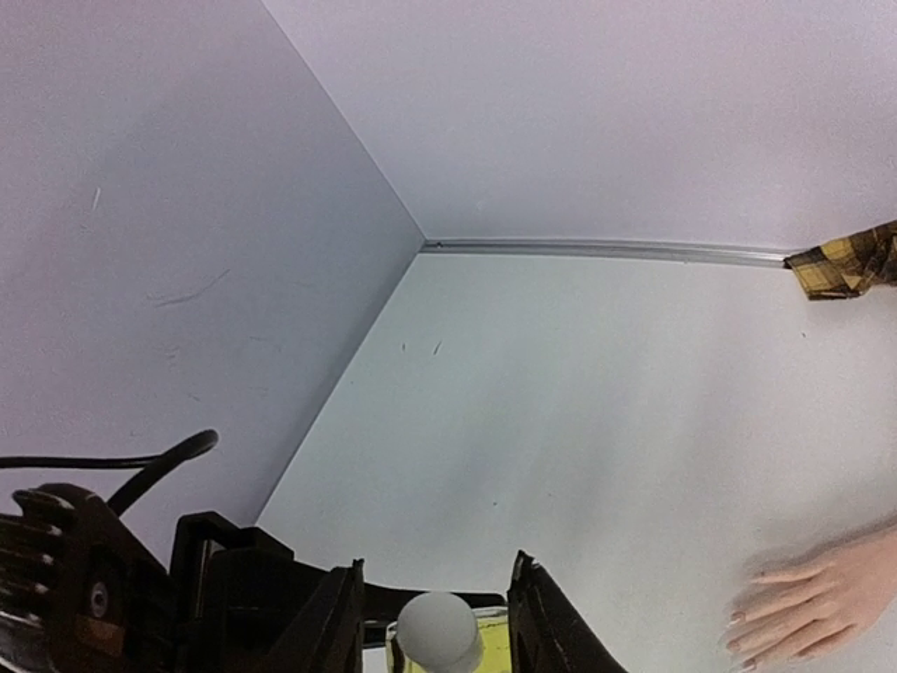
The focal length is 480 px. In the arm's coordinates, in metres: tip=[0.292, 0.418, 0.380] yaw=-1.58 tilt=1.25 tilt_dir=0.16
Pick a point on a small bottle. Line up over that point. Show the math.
Small bottle: at (437, 637)
Spot straight below the gripper: (495, 600)
Error right in the picture ≈ 0.000 m
Error up in the picture ≈ -0.013 m
Picture right, in the arm's axes = (cos(yaw), sin(yaw)) = (cos(-1.58), sin(-1.58)) = (-0.009, -1.000)
Picture up, in the arm's axes = (-sin(yaw), cos(yaw)) = (1.000, -0.009)
Move = error right * picture right + error up * picture up = 0.000 * (-0.009, -1.000) + (-0.013) * (1.000, -0.009) = (-0.013, 0.000) m
New position = tip + move = (0.292, 0.418) + (-0.013, 0.000) = (0.279, 0.418) m
Distance to move = sqrt((-0.013)^2 + 0.000^2) = 0.013 m
Lined up already (within 0.02 m)? 0.013 < 0.02, so yes
